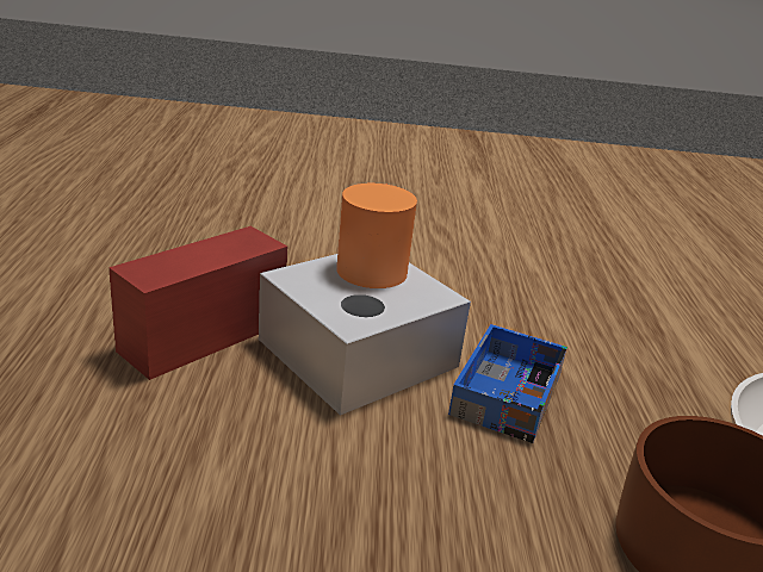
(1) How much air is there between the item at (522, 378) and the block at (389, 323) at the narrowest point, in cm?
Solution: 1.0 centimetres
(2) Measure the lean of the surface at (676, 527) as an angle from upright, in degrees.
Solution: 0°
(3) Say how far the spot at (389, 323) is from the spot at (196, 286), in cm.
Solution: 11.7 centimetres
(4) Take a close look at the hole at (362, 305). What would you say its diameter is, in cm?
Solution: 2.7 centimetres
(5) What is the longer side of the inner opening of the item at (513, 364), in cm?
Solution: 7.4 centimetres
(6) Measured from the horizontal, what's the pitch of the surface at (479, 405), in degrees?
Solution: 90°
